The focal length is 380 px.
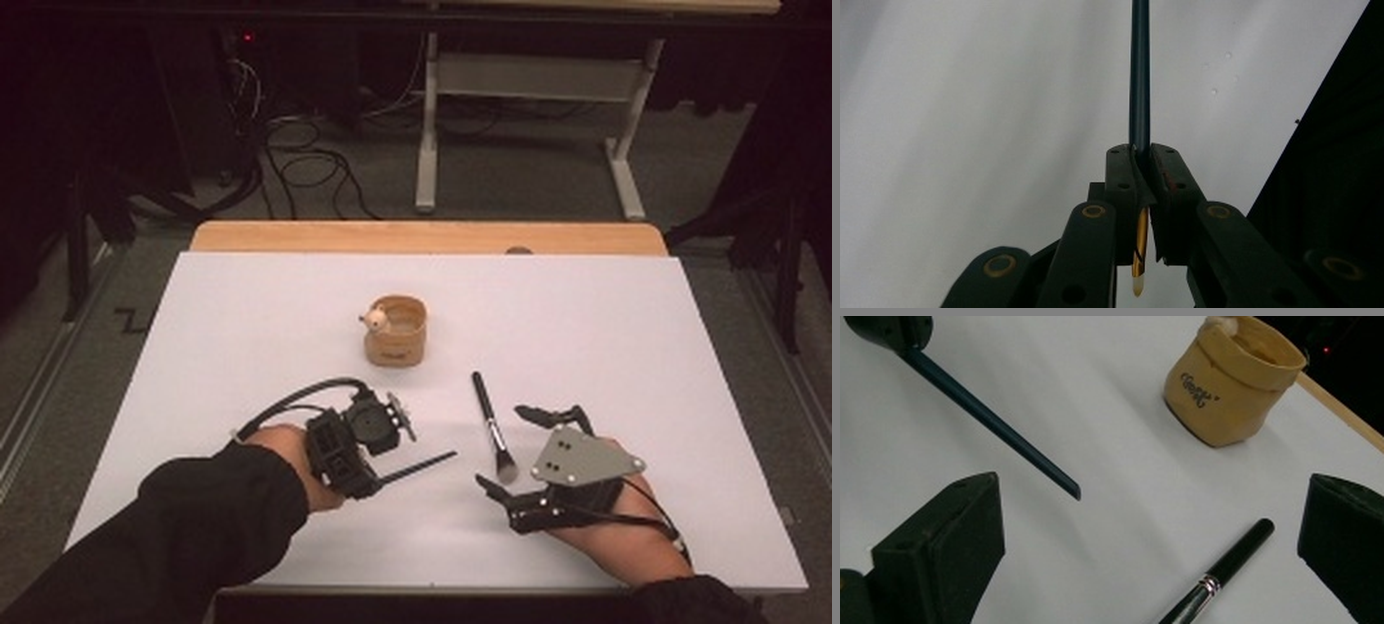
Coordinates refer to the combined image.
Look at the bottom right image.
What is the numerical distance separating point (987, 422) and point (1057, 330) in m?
0.215

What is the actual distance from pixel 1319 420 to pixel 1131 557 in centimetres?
29.3

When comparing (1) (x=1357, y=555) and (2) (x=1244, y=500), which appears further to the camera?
(2) (x=1244, y=500)

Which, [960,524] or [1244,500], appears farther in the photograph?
[1244,500]

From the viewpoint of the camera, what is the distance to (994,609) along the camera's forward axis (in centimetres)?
16.1

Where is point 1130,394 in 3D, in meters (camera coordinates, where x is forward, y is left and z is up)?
(0.310, -0.015, 0.062)

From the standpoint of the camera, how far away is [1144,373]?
341 mm

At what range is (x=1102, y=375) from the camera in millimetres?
318

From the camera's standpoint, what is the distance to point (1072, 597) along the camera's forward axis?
0.574 feet

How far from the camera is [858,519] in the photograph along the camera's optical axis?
17.1cm

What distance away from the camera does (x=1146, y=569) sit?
0.197 m

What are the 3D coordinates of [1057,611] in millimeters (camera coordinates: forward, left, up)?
(169, 25, -64)

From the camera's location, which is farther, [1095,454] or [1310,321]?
[1310,321]

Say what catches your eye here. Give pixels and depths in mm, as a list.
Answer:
- tan cup [1232, 384]: 258 mm

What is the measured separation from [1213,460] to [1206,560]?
0.306 feet

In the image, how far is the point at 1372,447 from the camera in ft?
1.248

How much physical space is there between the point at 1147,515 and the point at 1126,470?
3.6 cm

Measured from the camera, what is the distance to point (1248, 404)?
0.874 feet
